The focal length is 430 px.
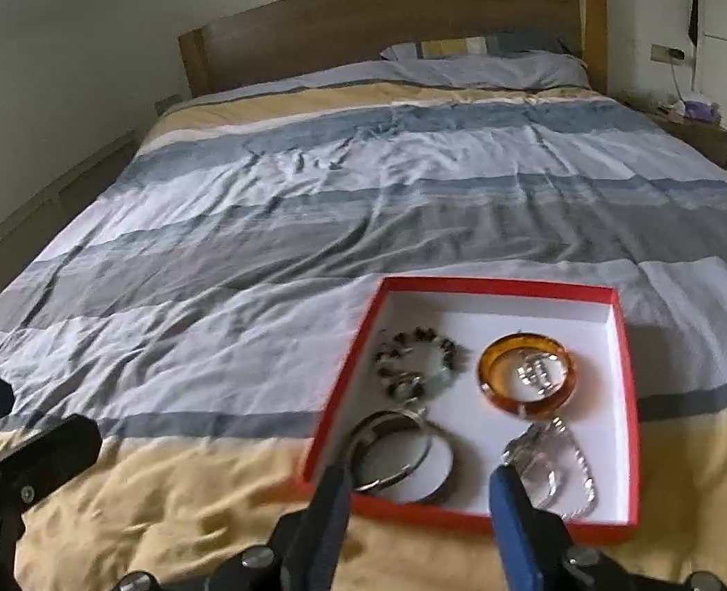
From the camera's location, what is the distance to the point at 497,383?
30.6 cm

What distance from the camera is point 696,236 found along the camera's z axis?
0.41 meters

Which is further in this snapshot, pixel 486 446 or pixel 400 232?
pixel 400 232

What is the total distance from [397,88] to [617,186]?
97.0cm

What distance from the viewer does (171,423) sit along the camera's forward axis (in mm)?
339

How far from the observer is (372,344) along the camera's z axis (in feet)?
1.16

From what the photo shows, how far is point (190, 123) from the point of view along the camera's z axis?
1.41 m

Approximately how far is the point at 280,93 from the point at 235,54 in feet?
1.73

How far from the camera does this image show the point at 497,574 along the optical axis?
194 mm

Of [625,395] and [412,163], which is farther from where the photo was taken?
[412,163]

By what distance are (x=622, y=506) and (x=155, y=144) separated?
5.428 feet

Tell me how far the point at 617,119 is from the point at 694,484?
1.00m

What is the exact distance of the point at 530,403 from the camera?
27.3 cm

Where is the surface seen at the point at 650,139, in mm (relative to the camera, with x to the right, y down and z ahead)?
(618, -384, 750)

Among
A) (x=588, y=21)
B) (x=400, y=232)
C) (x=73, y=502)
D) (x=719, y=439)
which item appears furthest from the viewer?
(x=588, y=21)

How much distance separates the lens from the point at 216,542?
0.787 ft

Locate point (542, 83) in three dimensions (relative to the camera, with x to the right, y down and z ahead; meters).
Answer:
(0.586, -0.773, 1.266)

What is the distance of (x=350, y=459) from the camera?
11.04 inches

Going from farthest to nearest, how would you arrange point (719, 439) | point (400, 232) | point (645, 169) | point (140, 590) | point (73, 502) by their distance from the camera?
point (645, 169) → point (400, 232) → point (73, 502) → point (719, 439) → point (140, 590)

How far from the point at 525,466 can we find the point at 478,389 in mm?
76

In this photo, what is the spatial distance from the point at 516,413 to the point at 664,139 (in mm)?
860

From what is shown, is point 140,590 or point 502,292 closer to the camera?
point 140,590

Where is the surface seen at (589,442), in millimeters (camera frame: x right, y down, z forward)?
(155, 98, 249)
